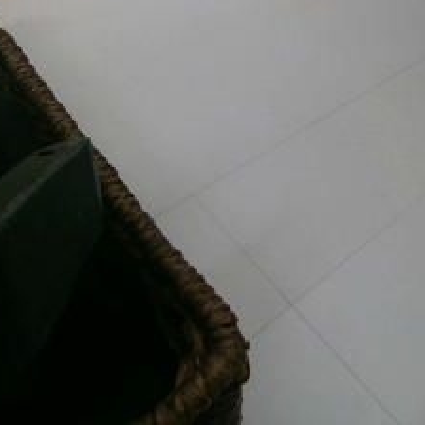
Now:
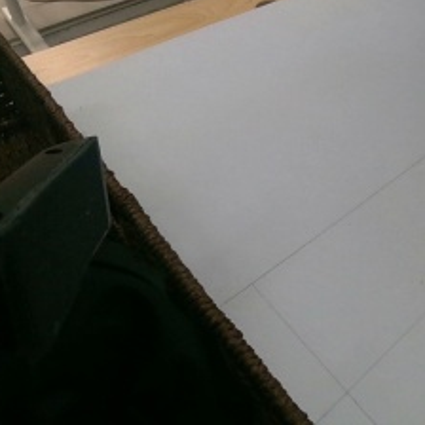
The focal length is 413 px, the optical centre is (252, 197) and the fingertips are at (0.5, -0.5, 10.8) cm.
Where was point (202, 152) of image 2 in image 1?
[151, 67]
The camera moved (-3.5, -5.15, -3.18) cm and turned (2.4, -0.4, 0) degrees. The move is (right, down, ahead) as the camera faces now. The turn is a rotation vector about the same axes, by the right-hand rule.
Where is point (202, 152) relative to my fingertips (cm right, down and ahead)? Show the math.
Same point in image 1: (151, 67)
Lens distortion: small
Without the rotation = (151, 67) rotated by (-2.4, 0.4, 0) degrees = (155, 86)
Shift in y = 86 − 152 = -66 px
Pixels from centre = 86 − 197 = -111 px
Depth = (focal length × move down − pixels from centre × move ahead) ÷ shift = (413 × (-5.15) − (-111) × (-3.18)) ÷ (-66) = (-2126.95 − 352.98) ÷ (-66) = -2479.93 ÷ (-66) = 37.6 cm
Right of the camera = (x − centre x) × depth ÷ focal length = (202 − 252) × 37.6 ÷ 413 = -4.6 cm
Down from the camera = (y − centre y) × depth ÷ focal length = (152 − 197) × 37.6 ÷ 413 = -4.1 cm
From the fingertips = (right, down, depth) − fingertips = (-4.6, -4.1, 37.6) − (0.5, -0.5, 10.8) = (-5.1, -3.6, 26.8) cm
Between the fingers? no
